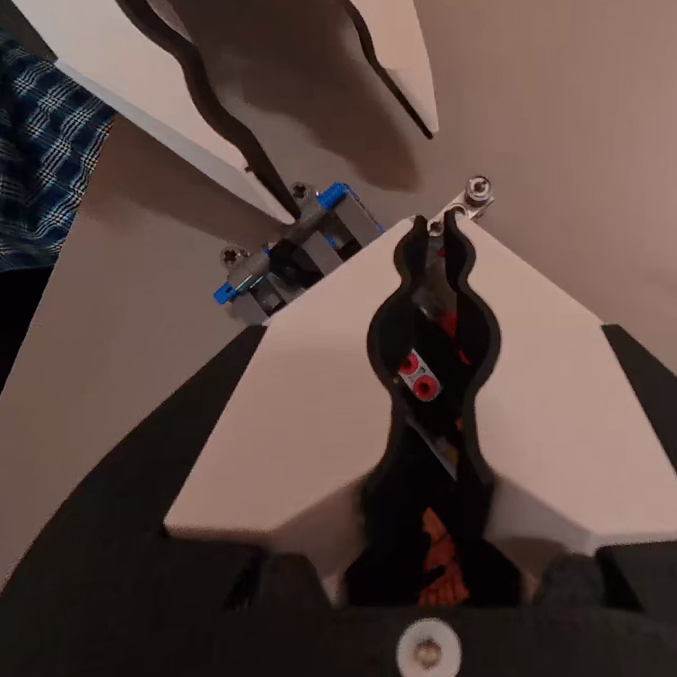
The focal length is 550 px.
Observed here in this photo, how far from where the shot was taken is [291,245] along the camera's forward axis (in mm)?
177

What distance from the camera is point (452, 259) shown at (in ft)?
0.403

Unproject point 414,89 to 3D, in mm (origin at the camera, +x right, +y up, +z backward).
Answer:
(20, 64, -134)

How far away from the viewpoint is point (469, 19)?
0.172 m

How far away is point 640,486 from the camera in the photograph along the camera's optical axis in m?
0.066

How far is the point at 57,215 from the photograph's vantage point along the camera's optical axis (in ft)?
1.093

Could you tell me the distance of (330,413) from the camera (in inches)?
3.19

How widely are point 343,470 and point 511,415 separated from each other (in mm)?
24

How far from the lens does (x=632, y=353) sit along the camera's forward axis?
0.083m

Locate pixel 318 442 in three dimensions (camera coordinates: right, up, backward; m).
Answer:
(-0.002, -0.013, -0.078)

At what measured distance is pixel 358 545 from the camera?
7.7 centimetres

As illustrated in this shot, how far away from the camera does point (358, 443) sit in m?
0.077

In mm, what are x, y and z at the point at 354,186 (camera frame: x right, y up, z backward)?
(7, 55, -193)

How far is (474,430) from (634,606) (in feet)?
0.089
